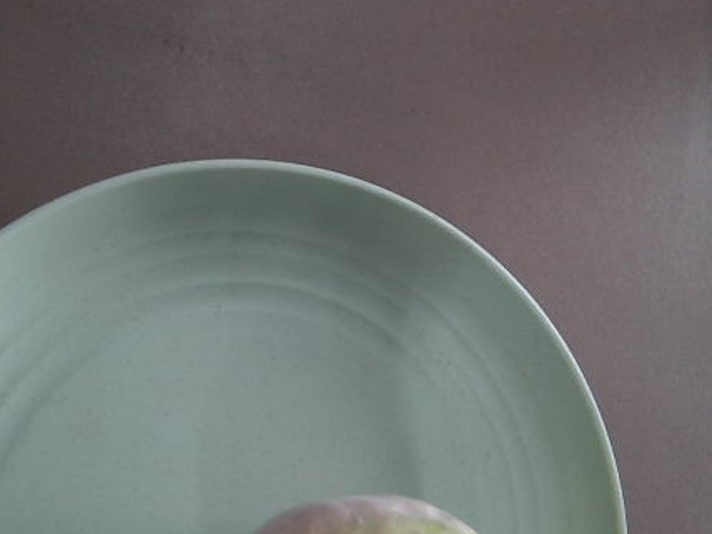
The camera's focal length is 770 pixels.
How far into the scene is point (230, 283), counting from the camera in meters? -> 0.232
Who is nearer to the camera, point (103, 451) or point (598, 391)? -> point (103, 451)
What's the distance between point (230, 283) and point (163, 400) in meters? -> 0.040
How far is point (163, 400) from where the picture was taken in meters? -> 0.222
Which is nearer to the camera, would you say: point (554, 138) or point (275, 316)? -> point (275, 316)
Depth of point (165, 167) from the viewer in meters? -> 0.210
